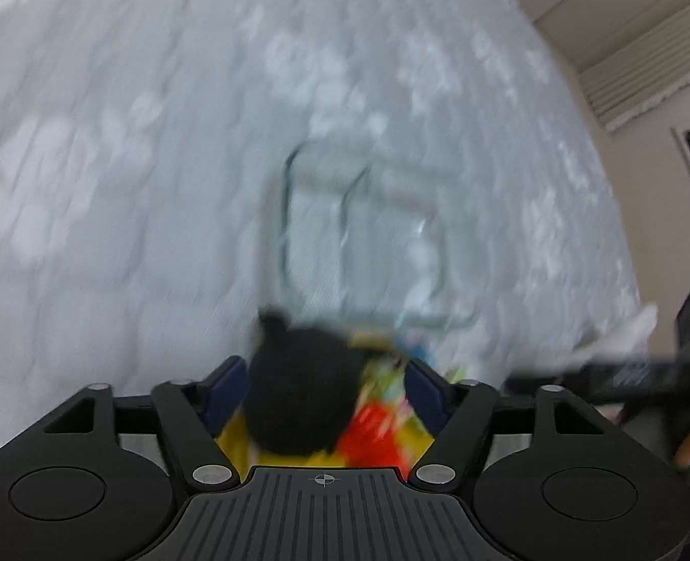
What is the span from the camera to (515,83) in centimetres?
62.8

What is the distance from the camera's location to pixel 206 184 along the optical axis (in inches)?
10.96

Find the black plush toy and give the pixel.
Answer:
(299,390)

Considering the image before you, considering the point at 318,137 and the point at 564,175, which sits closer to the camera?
the point at 318,137

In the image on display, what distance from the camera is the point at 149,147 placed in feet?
0.849

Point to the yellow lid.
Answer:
(237, 438)

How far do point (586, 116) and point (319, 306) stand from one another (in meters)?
1.633

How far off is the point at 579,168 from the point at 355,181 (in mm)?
598

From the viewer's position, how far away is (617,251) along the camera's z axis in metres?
0.677

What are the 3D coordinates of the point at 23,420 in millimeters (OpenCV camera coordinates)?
(-208, 94, 168)

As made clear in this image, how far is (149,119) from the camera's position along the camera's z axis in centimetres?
26.3

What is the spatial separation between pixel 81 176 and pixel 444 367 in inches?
13.86

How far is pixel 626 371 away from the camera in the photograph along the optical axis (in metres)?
0.171

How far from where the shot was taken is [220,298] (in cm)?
26.4

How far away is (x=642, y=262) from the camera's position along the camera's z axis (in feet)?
4.153

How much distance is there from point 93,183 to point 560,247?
1.966 ft

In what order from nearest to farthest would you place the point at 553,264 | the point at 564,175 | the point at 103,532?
1. the point at 103,532
2. the point at 553,264
3. the point at 564,175

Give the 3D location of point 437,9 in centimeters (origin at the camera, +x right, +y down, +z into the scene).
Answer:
(18.5, -51.2, 57.5)

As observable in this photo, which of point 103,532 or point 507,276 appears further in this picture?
point 507,276
